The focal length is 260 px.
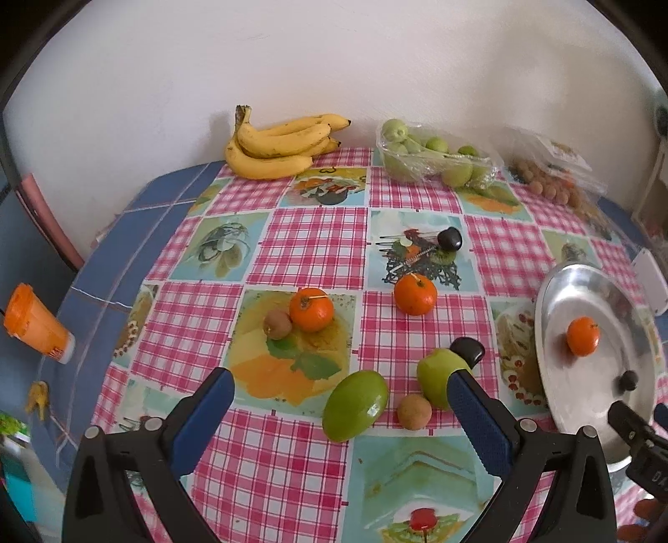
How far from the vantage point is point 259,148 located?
1.167ft

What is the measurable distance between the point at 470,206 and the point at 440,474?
0.316 metres

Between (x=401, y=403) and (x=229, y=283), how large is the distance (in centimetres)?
21.2

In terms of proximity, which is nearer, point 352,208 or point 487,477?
point 487,477

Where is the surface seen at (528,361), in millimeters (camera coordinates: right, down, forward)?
(176, 63, 185)

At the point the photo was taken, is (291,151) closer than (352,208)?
No

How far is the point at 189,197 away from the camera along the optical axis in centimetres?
39.8

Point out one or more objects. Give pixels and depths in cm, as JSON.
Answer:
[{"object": "green fruits", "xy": [355, 405], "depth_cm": 15.7}]

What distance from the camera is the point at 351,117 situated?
0.386 metres

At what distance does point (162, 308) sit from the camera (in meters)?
0.256

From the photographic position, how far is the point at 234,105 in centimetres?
37.8

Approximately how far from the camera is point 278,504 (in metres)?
0.141

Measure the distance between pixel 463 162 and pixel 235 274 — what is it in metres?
0.324

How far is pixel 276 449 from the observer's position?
0.553 ft

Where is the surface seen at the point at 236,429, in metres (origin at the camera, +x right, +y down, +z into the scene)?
(-0.083, 0.111, 0.178)

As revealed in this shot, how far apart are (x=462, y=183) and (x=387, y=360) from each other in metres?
0.279

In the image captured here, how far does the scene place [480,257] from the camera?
0.843ft
